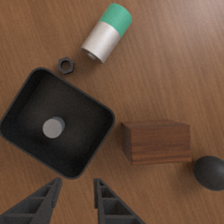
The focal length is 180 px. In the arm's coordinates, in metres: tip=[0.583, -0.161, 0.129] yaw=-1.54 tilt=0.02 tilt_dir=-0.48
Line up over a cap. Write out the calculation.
Cap: at (53, 127)
Spot straight below the gripper: (82, 148)
Gap right in the image ≈ -0.032 m
Gap up in the image ≈ 0.032 m
Image right, in the arm's axes = (cos(yaw), sin(yaw)) = (cos(-1.54), sin(-1.54)) = (0.031, -1.000)
Image up, in the arm's axes = (-sin(yaw), cos(yaw)) = (1.000, 0.031)
Move = gap right · image right + gap up · image up = -0.032 · (0.031, -1.000) + 0.032 · (1.000, 0.031) = (0.031, 0.033) m
New position = tip + move = (0.583, -0.161) + (0.031, 0.033) = (0.614, -0.128) m
Length of the move = √(0.031² + 0.033²) = 0.045 m
Lined up already (within 0.02 m)? 0.045 ≥ 0.02, so no
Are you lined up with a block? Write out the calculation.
Block: at (156, 141)
Spot straight below the gripper: (82, 148)
Gap right in the image ≈ 0.077 m
Gap up in the image ≈ 0.023 m
Image right, in the arm's axes = (cos(yaw), sin(yaw)) = (cos(-1.54), sin(-1.54)) = (0.031, -1.000)
Image up, in the arm's axes = (-sin(yaw), cos(yaw)) = (1.000, 0.031)
Move = gap right · image right + gap up · image up = 0.077 · (0.031, -1.000) + 0.023 · (1.000, 0.031) = (0.025, -0.076) m
New position = tip + move = (0.583, -0.161) + (0.025, -0.076) = (0.608, -0.237) m
Length of the move = √(0.025² + (-0.076)²) = 0.080 m
Lined up (within 0.02 m)? 0.080 ≥ 0.02, so no
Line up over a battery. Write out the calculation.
Battery: at (106, 33)
Spot straight below the gripper: (82, 148)
Gap right in the image ≈ 0.028 m
Gap up in the image ≈ 0.138 m
Image right, in the arm's axes = (cos(yaw), sin(yaw)) = (cos(-1.54), sin(-1.54)) = (0.031, -1.000)
Image up, in the arm's axes = (-sin(yaw), cos(yaw)) = (1.000, 0.031)
Move = gap right · image right + gap up · image up = 0.028 · (0.031, -1.000) + 0.138 · (1.000, 0.031) = (0.139, -0.024) m
New position = tip + move = (0.583, -0.161) + (0.139, -0.024) = (0.722, -0.185) m
Length of the move = √(0.139² + (-0.024)²) = 0.141 m
Lined up already (within 0.02 m)? 0.141 ≥ 0.02, so no
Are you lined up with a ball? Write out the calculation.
Ball: at (213, 173)
Spot straight below the gripper: (82, 148)
Gap right in the image ≈ 0.147 m
Gap up in the image ≈ -0.017 m
Image right, in the arm's axes = (cos(yaw), sin(yaw)) = (cos(-1.54), sin(-1.54)) = (0.031, -1.000)
Image up, in the arm's axes = (-sin(yaw), cos(yaw)) = (1.000, 0.031)
Move = gap right · image right + gap up · image up = 0.147 · (0.031, -1.000) + (-0.017) · (1.000, 0.031) = (-0.012, -0.148) m
New position = tip + move = (0.583, -0.161) + (-0.012, -0.148) = (0.571, -0.309) m
Length of the move = √((-0.012)² + (-0.148)²) = 0.148 m
Lined up (within 0.02 m)? 0.148 ≥ 0.02, so no
